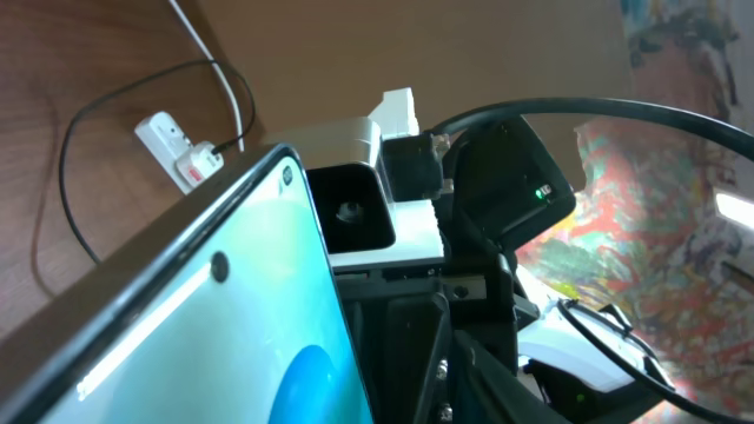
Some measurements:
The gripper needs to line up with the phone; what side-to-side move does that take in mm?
19 left
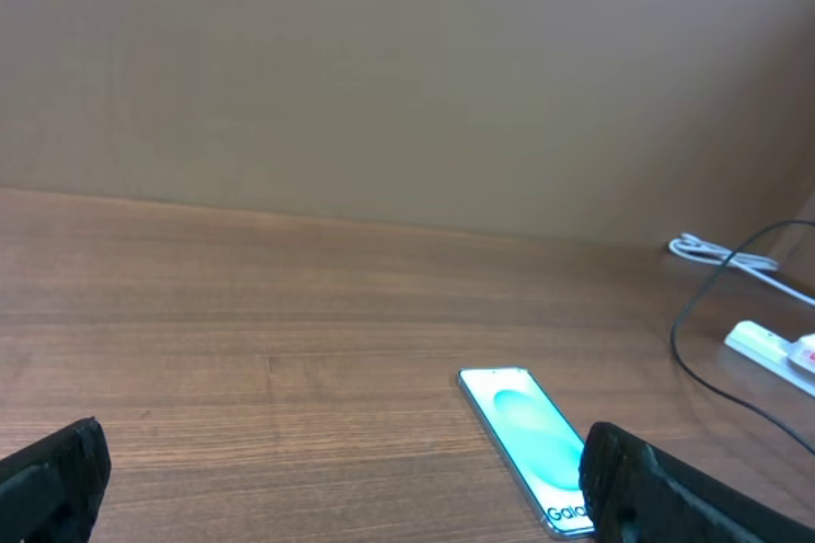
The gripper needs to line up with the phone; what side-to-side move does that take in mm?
136 right
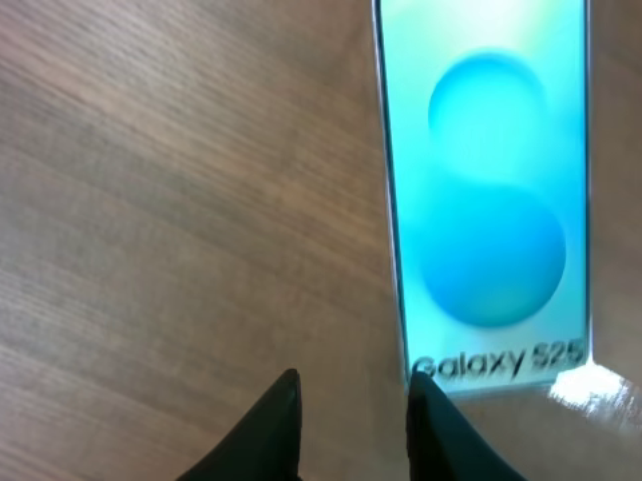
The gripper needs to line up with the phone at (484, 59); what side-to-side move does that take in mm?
41 right
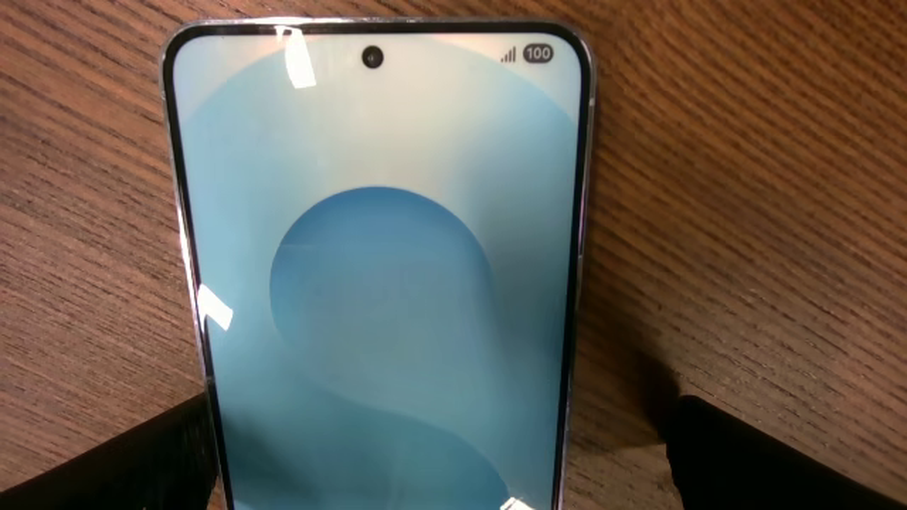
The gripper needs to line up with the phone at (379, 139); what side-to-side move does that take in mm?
12 left
